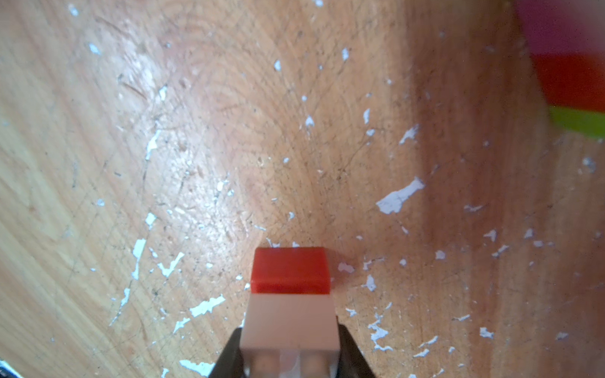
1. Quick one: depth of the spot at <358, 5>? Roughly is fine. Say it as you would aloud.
eight centimetres
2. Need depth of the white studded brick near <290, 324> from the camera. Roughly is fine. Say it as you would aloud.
eight centimetres
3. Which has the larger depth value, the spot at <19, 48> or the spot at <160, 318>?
the spot at <160, 318>
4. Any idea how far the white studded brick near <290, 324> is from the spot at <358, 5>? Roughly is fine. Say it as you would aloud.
ten centimetres
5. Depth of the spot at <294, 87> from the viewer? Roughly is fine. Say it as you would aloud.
nine centimetres
